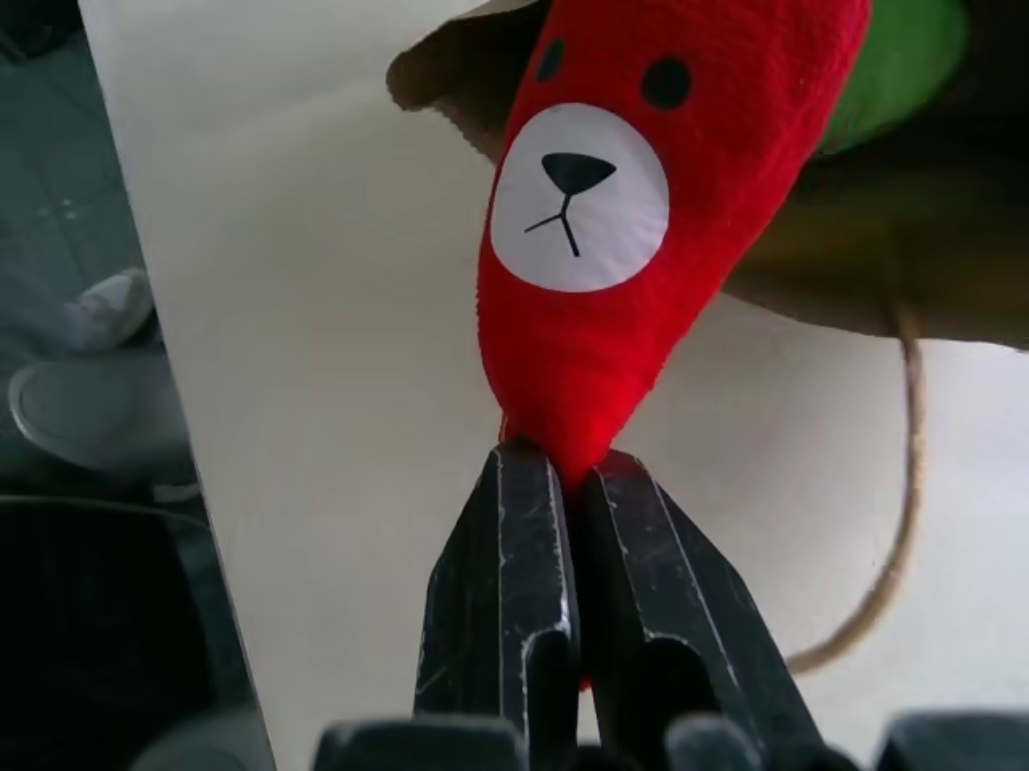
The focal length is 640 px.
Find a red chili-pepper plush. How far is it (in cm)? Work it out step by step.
Position in the image: (643, 240)
Opposite edges: (506, 148), (741, 253)
Apparent size = sqrt((741 - 506)^2 + (253 - 148)^2) = 257 px
Real size ≈ 3.6 cm
Distance = focal length * real size / apparent size = 640 * 3.6 / 257 = 9.0 cm
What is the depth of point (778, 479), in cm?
18.4
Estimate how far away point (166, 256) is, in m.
0.24
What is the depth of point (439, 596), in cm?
6.2
